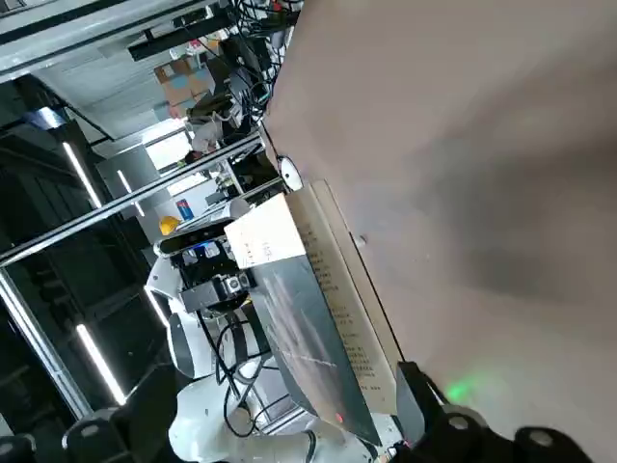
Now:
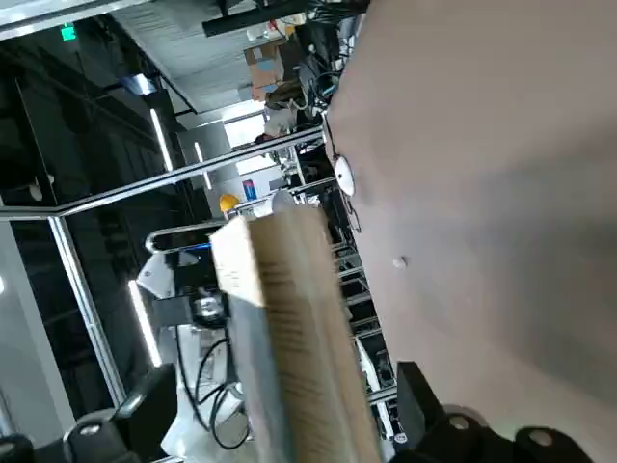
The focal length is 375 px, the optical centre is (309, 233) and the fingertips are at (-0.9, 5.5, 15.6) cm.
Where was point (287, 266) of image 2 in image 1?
[310, 227]
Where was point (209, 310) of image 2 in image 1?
[234, 287]
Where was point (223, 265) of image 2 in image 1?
[249, 243]
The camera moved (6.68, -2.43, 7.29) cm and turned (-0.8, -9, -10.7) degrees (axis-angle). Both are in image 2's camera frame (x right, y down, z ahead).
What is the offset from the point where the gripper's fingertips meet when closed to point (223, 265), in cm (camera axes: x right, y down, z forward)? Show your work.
Match in image 1: (249, 243)
Lens distortion: small
With the camera's turn undone = (249, 243) rotated by (0.8, 9, 10.7) degrees = (308, 232)
Parallax in x = 308 - 223 = 85 px
Pixels from centre = 308 - 309 = -1 px
Depth = (focal length * move right - pixels from centre * move ahead) / parallax = (375 * 6.68 - (-1) * 7.29) / 85 = (2505 - (-7.29)) / 85 = 2512.29 / 85 = 29.6 cm
Right of the camera = (x - centre x) * depth / focal length = (223 - 309) * 29.6 / 375 = -6.8 cm
Down from the camera = (y - centre y) * depth / focal length = (265 - 233) * 29.6 / 375 = 2.5 cm
Offset = (right, down, depth) - fingertips = (-6.8, 2.5, 29.6) - (-0.9, 5.5, 15.6) = (-5.9, -3.0, 14.0) cm
Between the fingers? no
